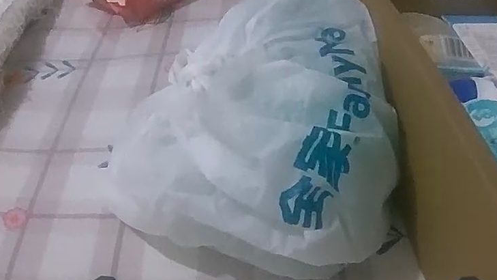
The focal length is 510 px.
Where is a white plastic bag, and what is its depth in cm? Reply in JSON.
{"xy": [276, 134], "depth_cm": 26.3}
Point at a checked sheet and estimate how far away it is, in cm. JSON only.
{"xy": [64, 175], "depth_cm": 39.0}
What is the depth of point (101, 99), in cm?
46.6
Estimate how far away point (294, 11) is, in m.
0.331
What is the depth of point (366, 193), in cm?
27.8
